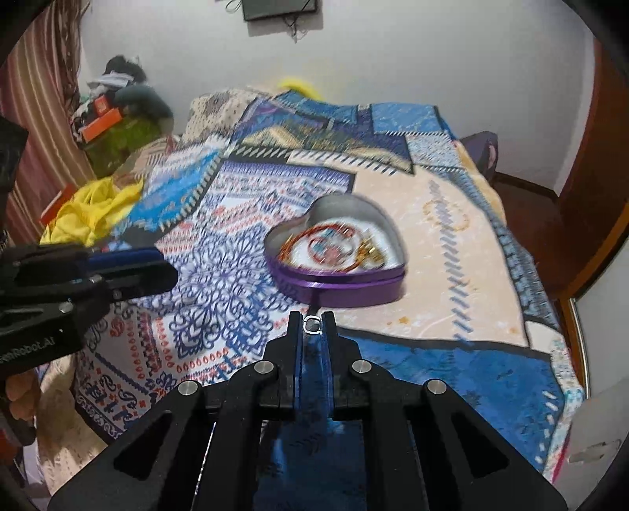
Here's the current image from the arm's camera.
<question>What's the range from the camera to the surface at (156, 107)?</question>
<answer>117.2 centimeters</answer>
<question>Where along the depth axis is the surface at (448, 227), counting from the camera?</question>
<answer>20.6 centimeters</answer>
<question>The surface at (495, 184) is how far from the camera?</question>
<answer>124.7 centimeters</answer>
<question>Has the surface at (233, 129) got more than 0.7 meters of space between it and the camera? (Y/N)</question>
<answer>N</answer>
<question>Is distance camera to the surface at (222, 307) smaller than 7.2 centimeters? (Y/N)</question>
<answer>N</answer>
